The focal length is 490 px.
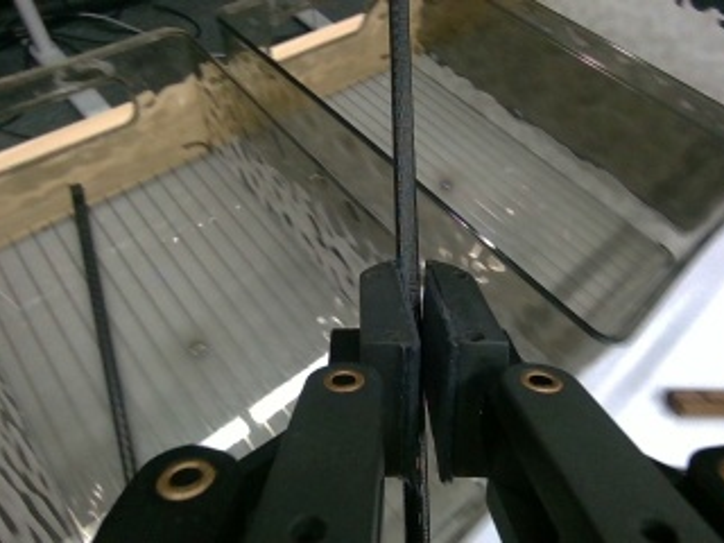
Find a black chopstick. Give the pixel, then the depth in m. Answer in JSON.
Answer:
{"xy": [406, 170], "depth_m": 0.110}

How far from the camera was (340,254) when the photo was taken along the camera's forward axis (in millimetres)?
235

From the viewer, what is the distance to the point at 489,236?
0.290 m

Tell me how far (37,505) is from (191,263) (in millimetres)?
125

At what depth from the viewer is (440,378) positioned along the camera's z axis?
0.268 ft

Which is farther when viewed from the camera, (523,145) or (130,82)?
(523,145)

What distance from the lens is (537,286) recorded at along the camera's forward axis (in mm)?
183

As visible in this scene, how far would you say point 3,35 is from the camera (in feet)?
4.426

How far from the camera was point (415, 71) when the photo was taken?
37.4 cm

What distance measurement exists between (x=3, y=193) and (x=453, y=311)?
263 mm

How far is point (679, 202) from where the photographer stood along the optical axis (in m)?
0.294

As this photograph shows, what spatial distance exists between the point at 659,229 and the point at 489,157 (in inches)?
4.55

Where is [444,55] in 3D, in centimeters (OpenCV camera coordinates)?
(6.3, -16.3, 36.8)

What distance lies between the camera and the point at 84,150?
266mm

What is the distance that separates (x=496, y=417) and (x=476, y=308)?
0.020 meters

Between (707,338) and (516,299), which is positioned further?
(707,338)

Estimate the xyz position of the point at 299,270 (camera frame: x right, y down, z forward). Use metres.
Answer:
(-0.033, -0.001, 0.263)
